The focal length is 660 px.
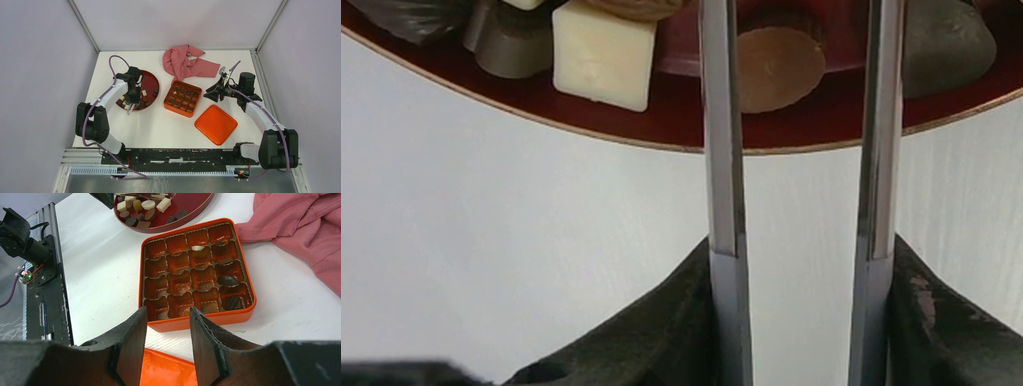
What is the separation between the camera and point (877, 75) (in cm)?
10.2

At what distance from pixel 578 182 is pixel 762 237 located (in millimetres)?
70

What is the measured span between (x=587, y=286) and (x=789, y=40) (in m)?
0.160

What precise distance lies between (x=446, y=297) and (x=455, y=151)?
0.090 metres

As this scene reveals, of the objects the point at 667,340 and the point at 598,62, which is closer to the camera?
the point at 667,340

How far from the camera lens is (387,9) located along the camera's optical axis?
0.586 ft

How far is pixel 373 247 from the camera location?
11.99 inches

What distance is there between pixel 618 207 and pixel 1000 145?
139 millimetres

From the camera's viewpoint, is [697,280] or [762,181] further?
[762,181]

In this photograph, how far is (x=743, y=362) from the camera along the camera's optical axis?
112 millimetres

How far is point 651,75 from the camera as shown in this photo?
204 mm

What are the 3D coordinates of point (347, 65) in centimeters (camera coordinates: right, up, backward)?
(-10.7, 4.3, -23.9)

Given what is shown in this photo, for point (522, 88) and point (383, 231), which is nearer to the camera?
point (522, 88)

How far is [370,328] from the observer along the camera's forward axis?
34.9cm

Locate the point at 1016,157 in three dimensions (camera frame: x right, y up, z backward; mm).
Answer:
(109, 11, -202)

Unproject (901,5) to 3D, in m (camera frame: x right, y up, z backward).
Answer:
(0.034, 0.029, -0.097)

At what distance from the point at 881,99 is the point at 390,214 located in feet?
0.773

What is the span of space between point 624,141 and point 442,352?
0.203 m

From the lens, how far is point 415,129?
0.831 ft

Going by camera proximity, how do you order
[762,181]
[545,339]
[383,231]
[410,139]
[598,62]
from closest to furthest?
[598,62]
[762,181]
[410,139]
[383,231]
[545,339]

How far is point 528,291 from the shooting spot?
305mm

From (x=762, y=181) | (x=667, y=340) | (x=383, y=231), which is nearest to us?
(x=667, y=340)

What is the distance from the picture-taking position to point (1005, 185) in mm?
210
